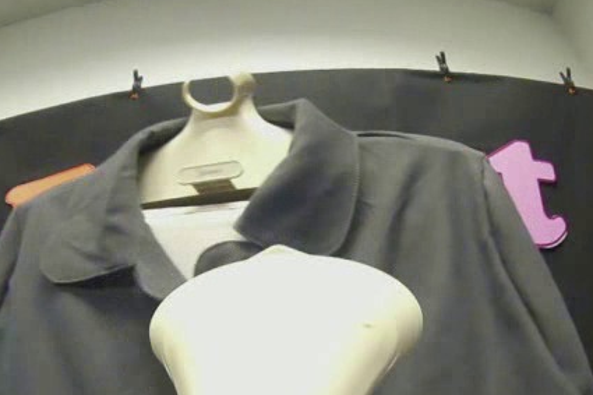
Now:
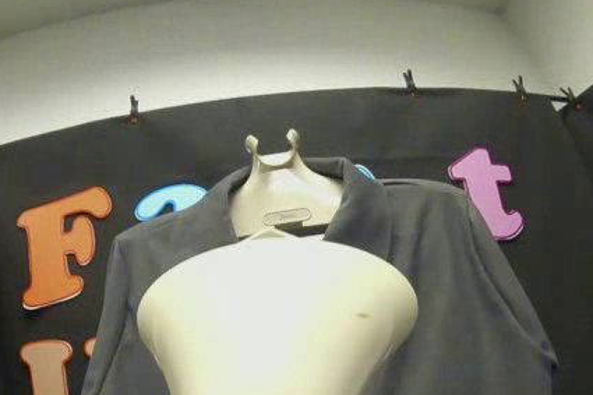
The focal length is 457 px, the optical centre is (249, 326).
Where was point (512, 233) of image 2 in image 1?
[554, 241]
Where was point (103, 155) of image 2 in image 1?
[102, 131]
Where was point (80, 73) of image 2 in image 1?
[98, 54]
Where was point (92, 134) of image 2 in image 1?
[93, 110]
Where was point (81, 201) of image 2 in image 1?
[67, 179]
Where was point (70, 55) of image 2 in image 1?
[91, 36]
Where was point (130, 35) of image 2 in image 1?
[154, 18]
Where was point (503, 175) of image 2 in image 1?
[545, 173]
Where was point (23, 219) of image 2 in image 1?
[12, 194]
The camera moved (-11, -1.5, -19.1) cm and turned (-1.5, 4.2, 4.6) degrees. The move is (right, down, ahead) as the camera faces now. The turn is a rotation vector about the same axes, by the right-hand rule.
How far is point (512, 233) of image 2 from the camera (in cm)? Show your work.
In image 1: (554, 241)
Lens distortion: too large to triangulate
Depth by eye ≈ 110.3 cm
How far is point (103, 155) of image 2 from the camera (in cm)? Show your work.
In image 1: (102, 131)
Lens distortion: too large to triangulate
Depth by eye ≈ 127.7 cm
